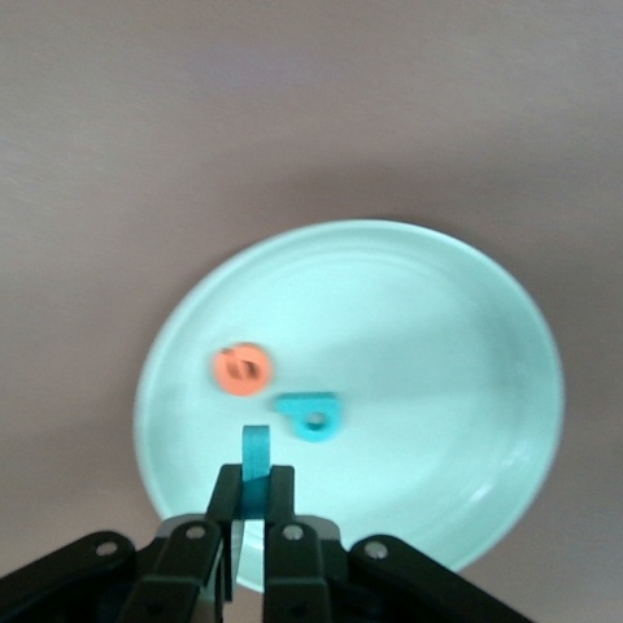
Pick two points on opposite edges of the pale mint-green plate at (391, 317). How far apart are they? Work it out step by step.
Physical size ≈ 19.2 cm
Opposite edges: (153, 347), (561, 420)
Apparent size = √((561 − 153)² + (420 − 347)²) = 414 px
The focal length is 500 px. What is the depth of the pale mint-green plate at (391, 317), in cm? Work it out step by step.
Depth = focal length × physical size ÷ apparent size = 500 × 19.2 ÷ 414 = 23.2 cm
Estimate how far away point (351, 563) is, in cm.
11.0
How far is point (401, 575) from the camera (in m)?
0.101
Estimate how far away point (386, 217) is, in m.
0.232
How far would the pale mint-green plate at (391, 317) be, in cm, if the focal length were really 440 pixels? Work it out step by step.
Depth = focal length × physical size ÷ apparent size = 440 × 19.2 ÷ 414 = 20.4 cm
